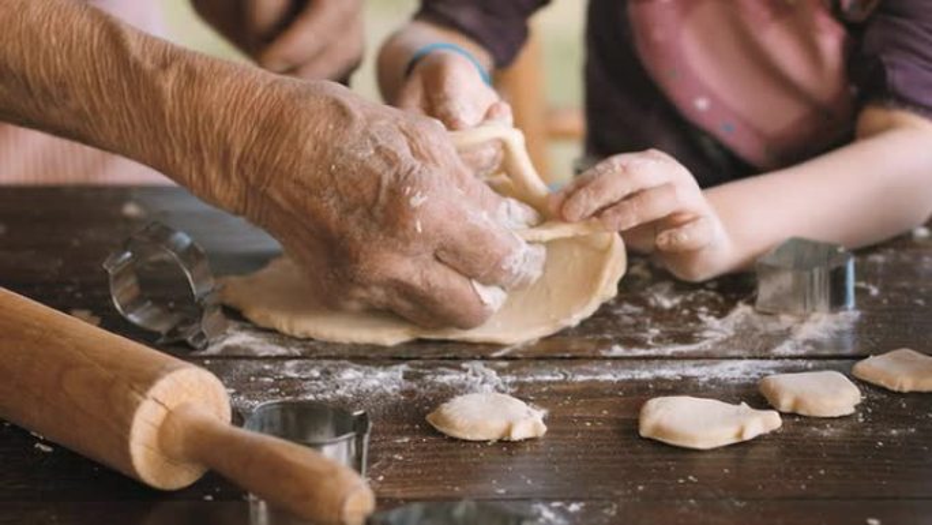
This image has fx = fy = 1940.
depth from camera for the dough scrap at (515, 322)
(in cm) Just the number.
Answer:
100.4
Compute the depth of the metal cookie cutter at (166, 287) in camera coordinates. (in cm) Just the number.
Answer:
106.8
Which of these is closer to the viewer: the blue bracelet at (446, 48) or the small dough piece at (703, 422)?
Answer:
small dough piece
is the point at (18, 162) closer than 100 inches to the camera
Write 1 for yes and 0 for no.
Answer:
1
